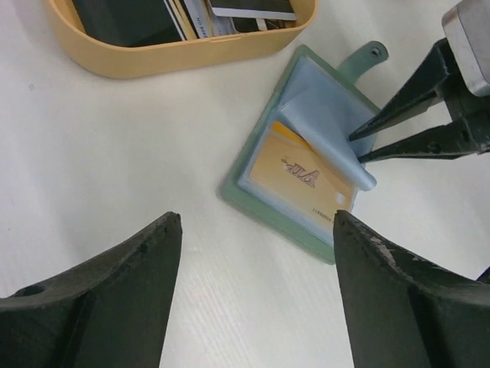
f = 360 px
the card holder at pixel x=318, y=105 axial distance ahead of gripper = 15.0 centimeters
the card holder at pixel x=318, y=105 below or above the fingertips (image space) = Above
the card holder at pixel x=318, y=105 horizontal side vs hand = Right
